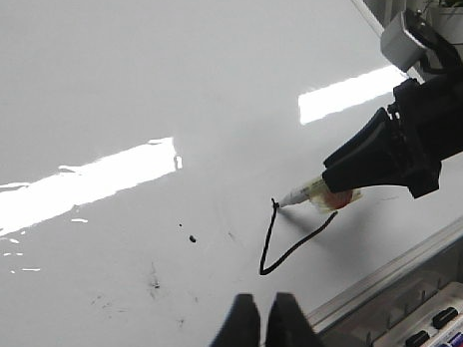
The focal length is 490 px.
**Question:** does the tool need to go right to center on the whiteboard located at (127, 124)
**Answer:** no

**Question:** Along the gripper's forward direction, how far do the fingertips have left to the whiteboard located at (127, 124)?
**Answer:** Roughly 34.0 centimetres.

